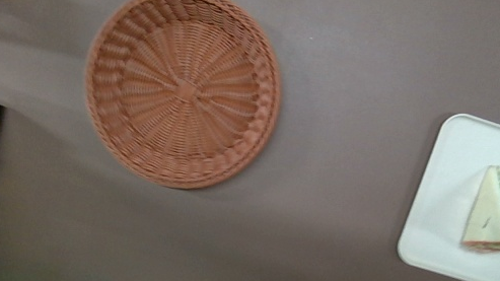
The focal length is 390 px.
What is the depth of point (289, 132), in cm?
64.3
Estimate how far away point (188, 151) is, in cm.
63.6
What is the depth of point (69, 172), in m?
0.659
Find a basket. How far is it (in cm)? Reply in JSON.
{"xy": [184, 76], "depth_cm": 61.8}
